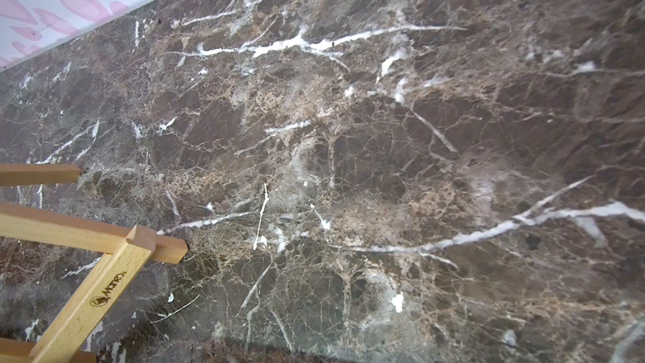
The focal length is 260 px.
how far is the bare wooden easel located at (52,358) in front of gripper along the direction its pointing
Measure in centimetres.

7.7 centimeters

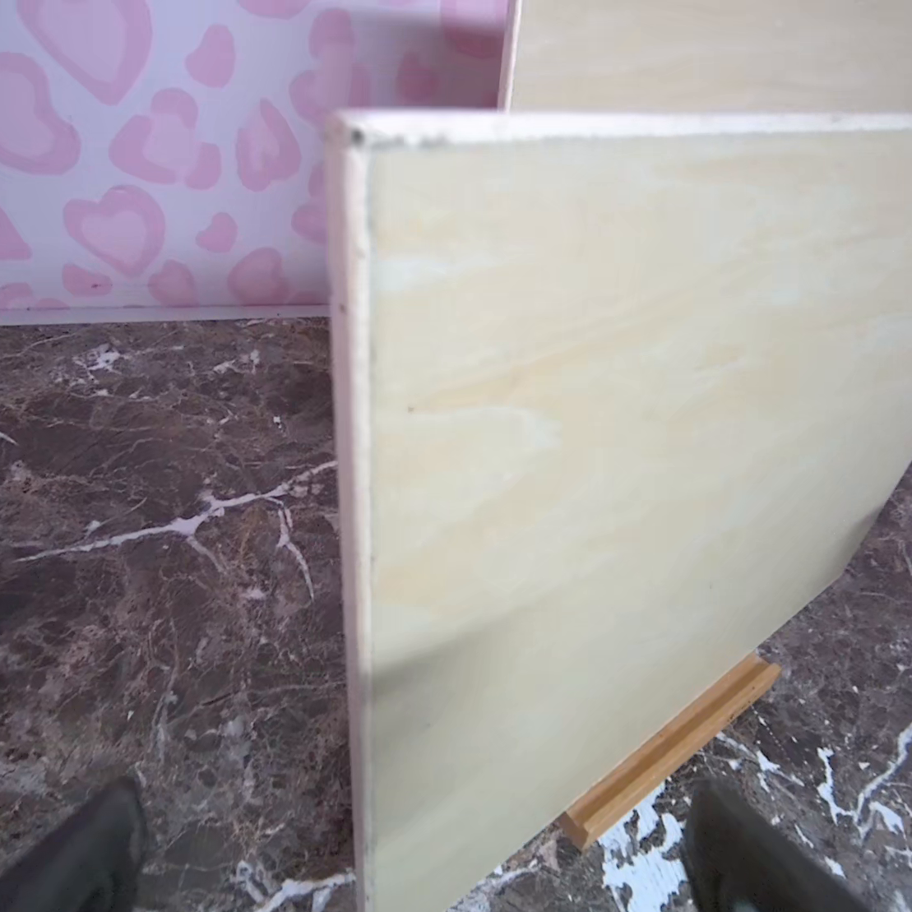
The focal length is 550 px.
how far is the board located at (663,323) in front of gripper along the direction its pointing
Measure in centimetres.

6.9 centimeters

